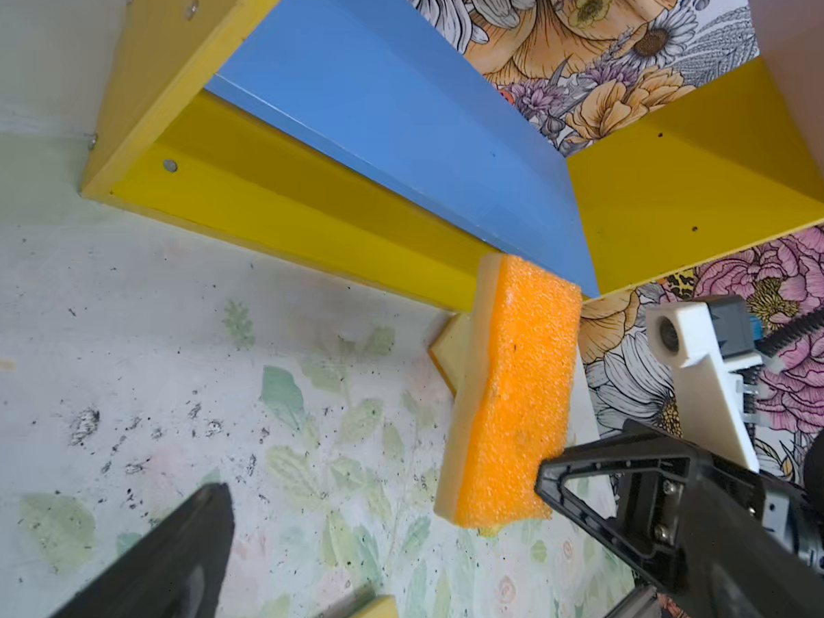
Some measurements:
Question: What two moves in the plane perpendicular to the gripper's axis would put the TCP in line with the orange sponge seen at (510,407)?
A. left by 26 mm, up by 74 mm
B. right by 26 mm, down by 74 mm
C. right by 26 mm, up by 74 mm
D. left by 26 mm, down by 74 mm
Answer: B. right by 26 mm, down by 74 mm

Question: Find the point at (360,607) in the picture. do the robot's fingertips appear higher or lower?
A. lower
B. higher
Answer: B. higher

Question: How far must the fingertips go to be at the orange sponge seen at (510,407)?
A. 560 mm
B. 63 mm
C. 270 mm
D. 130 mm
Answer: D. 130 mm

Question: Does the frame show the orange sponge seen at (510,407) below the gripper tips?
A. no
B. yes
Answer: A. no

